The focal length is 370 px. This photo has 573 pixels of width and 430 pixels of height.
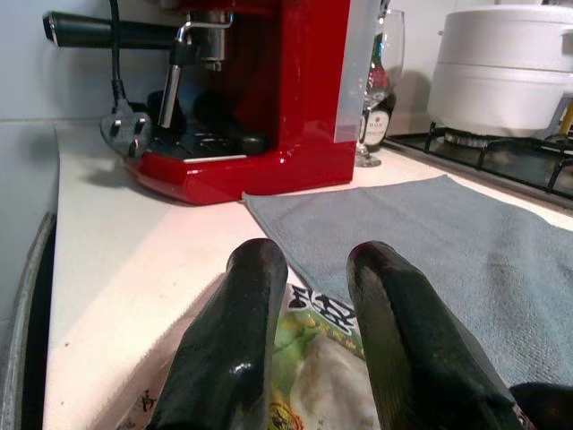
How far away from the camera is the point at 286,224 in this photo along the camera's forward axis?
0.329 metres

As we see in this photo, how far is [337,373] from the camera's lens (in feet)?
0.473

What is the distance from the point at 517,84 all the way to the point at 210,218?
0.463 metres

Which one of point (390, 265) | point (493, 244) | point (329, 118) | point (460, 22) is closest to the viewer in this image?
point (390, 265)

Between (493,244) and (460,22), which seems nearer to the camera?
(493,244)

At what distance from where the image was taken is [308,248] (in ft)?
0.957

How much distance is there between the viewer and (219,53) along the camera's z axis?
14.90 inches

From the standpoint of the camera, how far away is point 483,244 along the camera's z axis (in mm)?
309

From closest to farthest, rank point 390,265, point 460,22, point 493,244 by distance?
1. point 390,265
2. point 493,244
3. point 460,22

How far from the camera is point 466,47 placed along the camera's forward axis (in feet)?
1.722

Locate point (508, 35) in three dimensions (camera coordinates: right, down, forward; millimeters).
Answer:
(300, -243, 488)

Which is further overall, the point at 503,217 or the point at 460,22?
the point at 460,22

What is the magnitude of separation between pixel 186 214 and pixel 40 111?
0.267m

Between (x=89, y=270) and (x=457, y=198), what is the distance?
372 mm

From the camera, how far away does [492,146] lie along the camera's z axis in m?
0.589

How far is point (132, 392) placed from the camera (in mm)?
166

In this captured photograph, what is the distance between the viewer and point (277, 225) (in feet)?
1.076

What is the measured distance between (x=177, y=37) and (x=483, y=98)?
17.12 inches

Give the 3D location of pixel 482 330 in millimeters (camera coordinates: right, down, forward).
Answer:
(115, 68, 213)

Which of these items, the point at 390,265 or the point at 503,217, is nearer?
the point at 390,265

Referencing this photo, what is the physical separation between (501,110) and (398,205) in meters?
0.272

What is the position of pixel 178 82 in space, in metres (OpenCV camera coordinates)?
(-0.096, -0.118, 0.324)

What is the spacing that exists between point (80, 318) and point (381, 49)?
506mm
